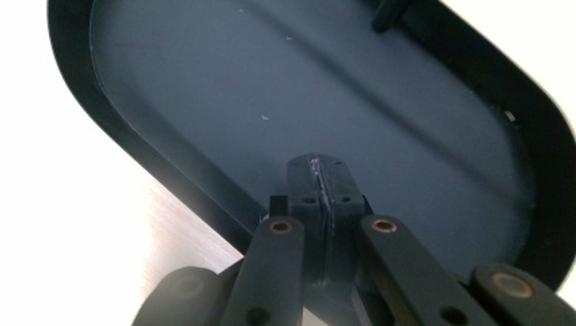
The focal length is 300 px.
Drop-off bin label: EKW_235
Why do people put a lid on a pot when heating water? A lid traps heat and steam, so the water boils sooner.
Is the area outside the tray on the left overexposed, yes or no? Yes
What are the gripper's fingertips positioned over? The dark tray
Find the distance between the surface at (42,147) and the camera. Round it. 18 centimetres
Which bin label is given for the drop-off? The drop-off bin label is EKW_235.
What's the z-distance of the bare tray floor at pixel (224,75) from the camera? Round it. 17 centimetres
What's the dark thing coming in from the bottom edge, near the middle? It's the black gripper, with its two fingers close together.
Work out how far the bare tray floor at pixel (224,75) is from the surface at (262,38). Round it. 3 centimetres
